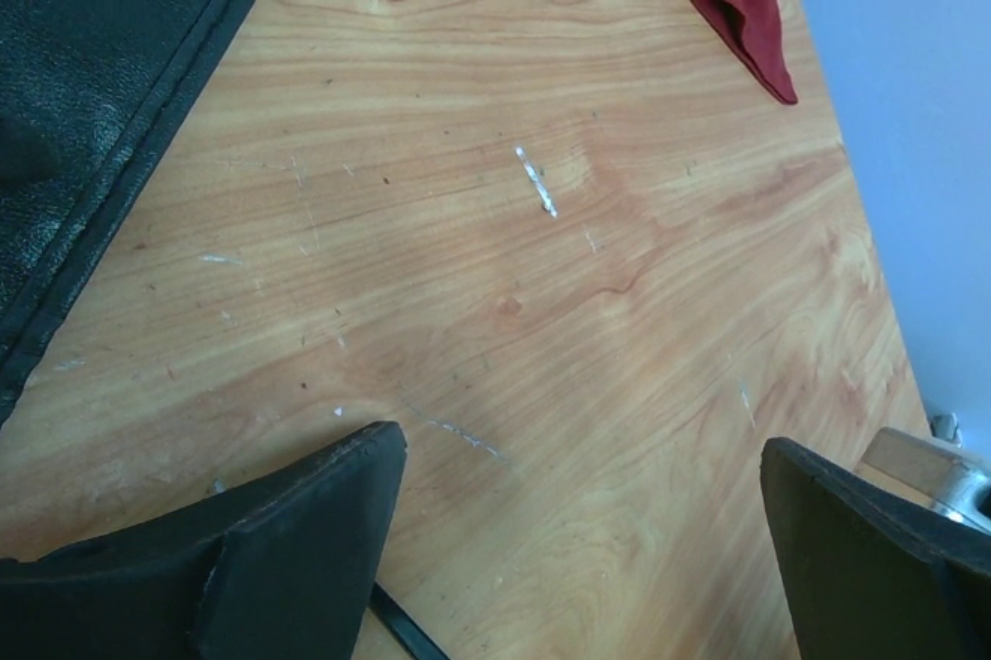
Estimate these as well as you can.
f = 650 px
How far do the arm's fingertips sit from the brush?
A) 0.114 meters
B) 0.059 meters

A) 0.114 meters

